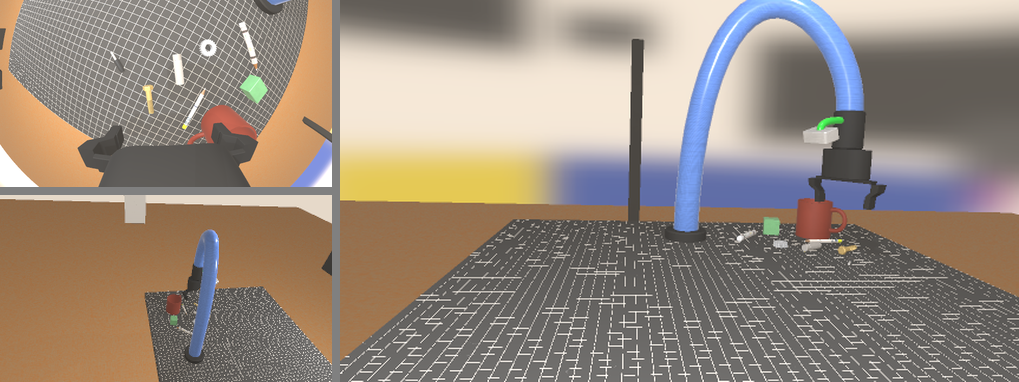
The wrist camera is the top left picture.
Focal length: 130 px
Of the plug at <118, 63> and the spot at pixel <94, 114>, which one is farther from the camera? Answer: spot at pixel <94, 114>
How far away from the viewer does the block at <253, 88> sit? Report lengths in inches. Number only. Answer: 7.5
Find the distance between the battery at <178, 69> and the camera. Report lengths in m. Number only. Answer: 0.203
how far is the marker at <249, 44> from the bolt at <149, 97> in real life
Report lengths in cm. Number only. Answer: 20.7
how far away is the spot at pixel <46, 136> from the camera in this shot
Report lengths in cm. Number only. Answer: 112.2
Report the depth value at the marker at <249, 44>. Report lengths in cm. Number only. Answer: 19.2
